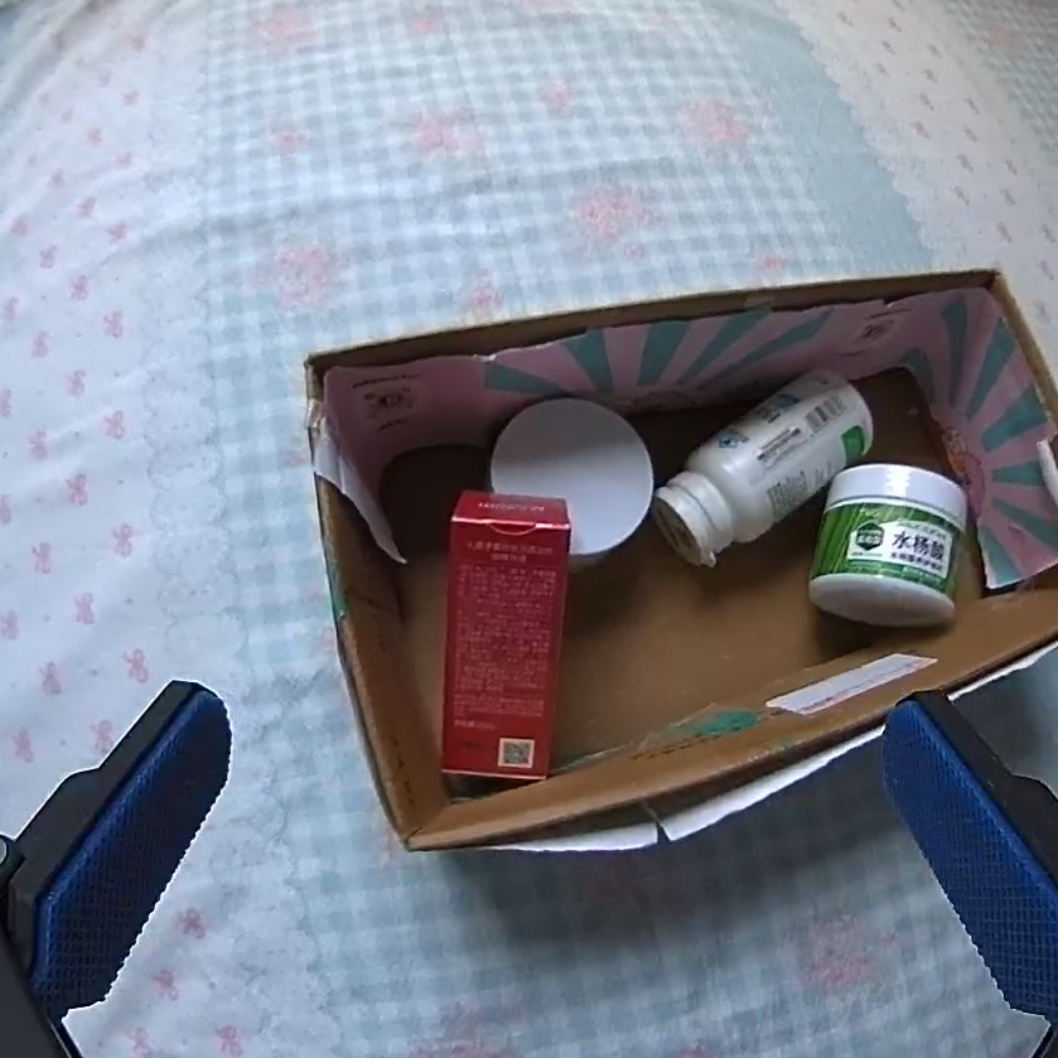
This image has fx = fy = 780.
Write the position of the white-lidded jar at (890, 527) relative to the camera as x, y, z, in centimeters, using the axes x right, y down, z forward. 13.7, 2.3, 30.2
